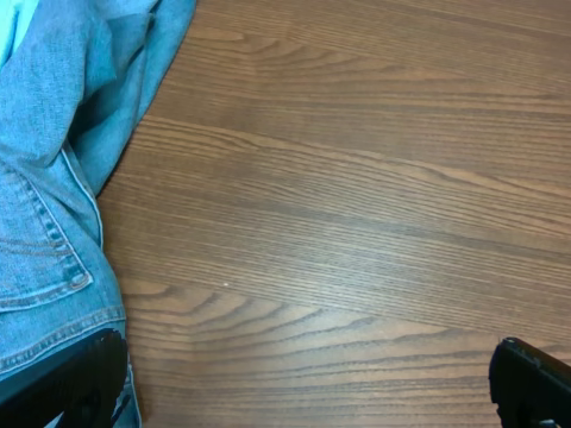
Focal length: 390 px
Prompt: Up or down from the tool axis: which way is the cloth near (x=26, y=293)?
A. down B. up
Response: A. down

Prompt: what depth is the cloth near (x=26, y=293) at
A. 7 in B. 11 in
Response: B. 11 in

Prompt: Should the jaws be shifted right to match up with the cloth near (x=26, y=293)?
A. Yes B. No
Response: B. No

